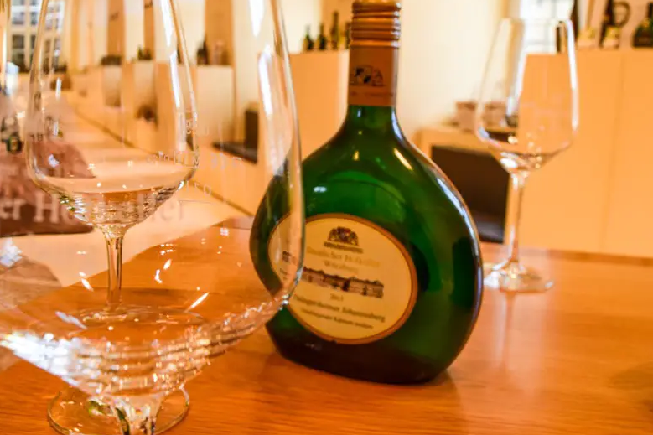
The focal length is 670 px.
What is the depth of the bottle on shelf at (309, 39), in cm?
391.2
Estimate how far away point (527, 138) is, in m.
0.802
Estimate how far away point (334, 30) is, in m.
3.725
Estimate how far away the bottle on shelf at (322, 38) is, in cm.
370.3
